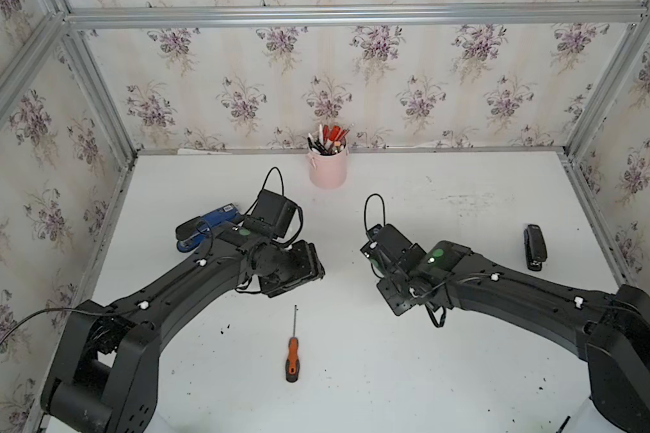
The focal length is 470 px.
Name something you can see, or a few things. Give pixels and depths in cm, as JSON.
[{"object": "orange handled screwdriver", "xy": [292, 364], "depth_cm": 85.2}, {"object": "small black remote device", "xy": [535, 241], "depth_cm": 101.1}, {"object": "red and black pens", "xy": [329, 141], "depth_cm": 111.0}, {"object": "pink pen cup", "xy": [326, 171], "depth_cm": 114.0}]
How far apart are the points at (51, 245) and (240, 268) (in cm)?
57.4
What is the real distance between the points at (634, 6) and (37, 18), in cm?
119.0
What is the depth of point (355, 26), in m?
1.025
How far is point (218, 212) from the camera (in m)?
1.052
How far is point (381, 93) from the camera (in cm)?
114.4
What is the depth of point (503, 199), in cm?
113.6
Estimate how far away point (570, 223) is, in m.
1.098
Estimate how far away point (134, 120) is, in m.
1.184
